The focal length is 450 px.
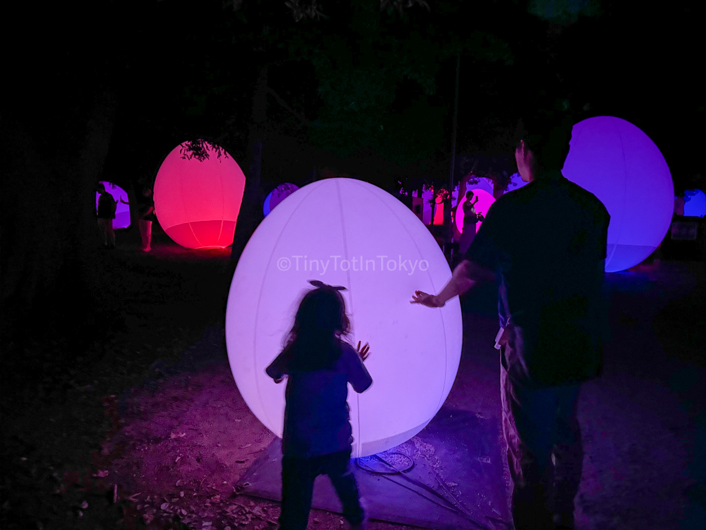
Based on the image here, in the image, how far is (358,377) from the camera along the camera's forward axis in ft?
8.20

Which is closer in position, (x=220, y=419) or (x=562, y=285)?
(x=562, y=285)

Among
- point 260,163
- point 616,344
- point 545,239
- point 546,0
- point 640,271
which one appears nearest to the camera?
point 545,239

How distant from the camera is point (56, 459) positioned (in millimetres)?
3553

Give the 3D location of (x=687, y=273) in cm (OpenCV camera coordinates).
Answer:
(991, 26, 1333)

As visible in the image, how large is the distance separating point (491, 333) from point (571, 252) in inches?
217

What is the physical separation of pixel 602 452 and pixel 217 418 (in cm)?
345

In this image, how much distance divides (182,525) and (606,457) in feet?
10.9

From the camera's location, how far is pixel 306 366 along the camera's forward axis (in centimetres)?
241

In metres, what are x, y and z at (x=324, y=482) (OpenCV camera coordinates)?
(-0.21, 1.59, 3.29)

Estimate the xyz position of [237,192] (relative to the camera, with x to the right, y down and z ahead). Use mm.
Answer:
(-4225, -2636, 16438)

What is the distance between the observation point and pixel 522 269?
2236 millimetres

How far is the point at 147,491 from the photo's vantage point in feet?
10.6

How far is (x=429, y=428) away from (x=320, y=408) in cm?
199

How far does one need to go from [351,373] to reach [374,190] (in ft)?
4.73

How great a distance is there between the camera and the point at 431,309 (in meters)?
3.04

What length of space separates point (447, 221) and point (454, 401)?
15.8m

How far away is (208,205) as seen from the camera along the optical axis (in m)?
15.6

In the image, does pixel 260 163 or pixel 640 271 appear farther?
pixel 640 271

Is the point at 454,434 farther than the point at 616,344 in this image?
No

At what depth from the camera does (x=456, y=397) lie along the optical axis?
16.0 ft

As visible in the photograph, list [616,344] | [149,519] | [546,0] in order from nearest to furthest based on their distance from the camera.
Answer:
[149,519], [546,0], [616,344]

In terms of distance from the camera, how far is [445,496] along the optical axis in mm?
3094
